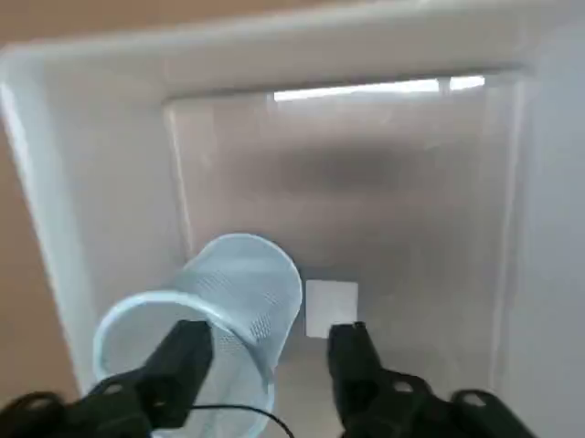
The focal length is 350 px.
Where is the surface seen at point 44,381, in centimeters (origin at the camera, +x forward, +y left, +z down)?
(32.1, 22.9, 14.6)

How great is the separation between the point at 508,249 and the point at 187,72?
0.752ft

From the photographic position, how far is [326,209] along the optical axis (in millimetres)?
230

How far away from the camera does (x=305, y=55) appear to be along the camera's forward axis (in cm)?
20.7

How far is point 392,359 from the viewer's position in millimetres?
250

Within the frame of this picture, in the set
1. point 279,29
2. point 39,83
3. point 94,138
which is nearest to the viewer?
point 279,29

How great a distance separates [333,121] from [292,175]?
4.2 cm

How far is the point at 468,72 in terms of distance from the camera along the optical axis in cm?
19.5

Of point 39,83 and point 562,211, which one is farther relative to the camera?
point 562,211

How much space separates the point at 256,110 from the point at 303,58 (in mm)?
42

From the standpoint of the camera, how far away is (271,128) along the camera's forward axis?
22.3 cm

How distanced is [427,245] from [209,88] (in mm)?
170

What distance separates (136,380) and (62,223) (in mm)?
100

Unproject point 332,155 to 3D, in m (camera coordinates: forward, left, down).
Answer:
(0.221, -0.023, -0.042)

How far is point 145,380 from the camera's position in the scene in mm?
103

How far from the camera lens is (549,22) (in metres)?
0.183

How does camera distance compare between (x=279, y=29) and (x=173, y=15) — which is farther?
(x=173, y=15)

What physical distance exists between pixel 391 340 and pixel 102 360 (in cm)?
17.9

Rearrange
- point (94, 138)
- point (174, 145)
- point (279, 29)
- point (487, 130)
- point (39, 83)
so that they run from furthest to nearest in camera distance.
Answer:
point (174, 145) > point (487, 130) > point (94, 138) > point (39, 83) > point (279, 29)

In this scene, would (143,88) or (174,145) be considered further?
(174,145)

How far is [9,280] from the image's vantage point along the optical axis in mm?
297

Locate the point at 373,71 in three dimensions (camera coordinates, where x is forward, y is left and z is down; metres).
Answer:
(0.202, -0.045, -0.087)

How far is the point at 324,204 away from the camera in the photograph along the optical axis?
23.0 cm
